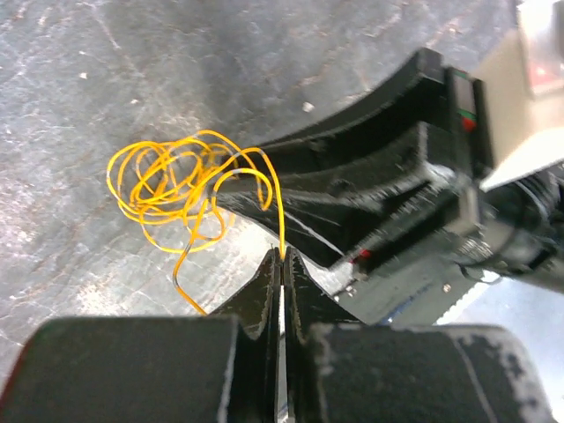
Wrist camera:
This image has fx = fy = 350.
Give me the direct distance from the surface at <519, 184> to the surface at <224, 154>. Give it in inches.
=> 6.2
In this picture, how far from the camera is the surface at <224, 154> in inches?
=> 8.6
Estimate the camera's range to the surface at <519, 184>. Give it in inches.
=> 5.5
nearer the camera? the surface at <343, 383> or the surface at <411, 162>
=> surface at <343, 383>
